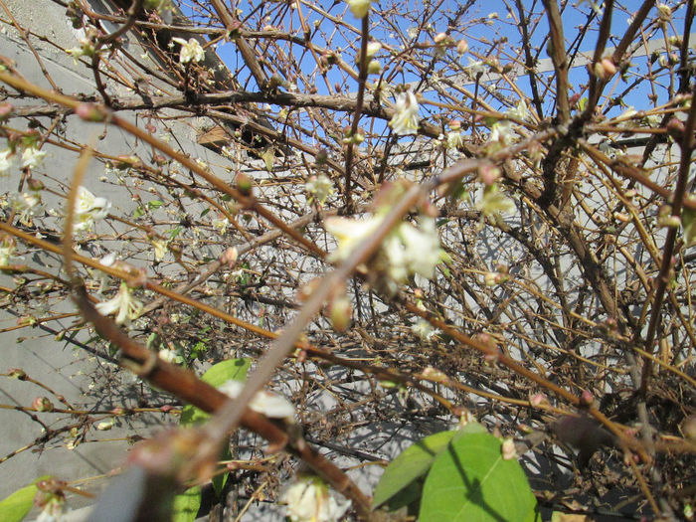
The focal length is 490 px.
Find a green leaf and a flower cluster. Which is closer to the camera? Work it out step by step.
Green leaf: pixel (415, 463), depth ≈ 19.3 cm
Flower cluster: pixel (394, 247), depth ≈ 12.5 cm
Compare the depths: 12.5 < 19.3
Closer: flower cluster
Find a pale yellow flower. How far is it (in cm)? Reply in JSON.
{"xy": [121, 305], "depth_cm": 19.3}
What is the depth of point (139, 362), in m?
0.105
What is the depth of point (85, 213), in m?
0.244
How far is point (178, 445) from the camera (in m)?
0.089
